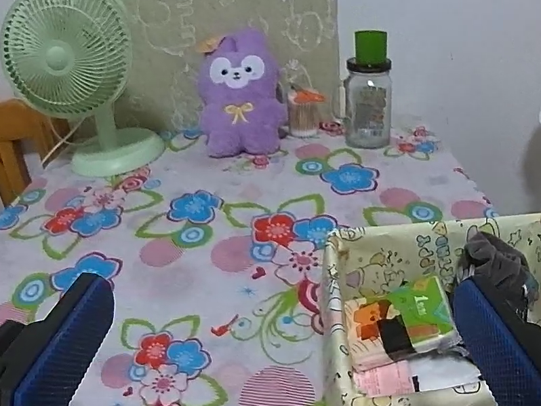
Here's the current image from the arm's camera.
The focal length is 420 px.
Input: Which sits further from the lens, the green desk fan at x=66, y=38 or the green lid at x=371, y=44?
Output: My answer is the green lid.
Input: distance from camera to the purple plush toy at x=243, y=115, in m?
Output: I'd say 0.652 metres.
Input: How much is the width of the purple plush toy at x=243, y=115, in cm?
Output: Somewhere near 12.7 centimetres.
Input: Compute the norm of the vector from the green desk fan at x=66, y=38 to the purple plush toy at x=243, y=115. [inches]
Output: That's roughly 11.6 inches.
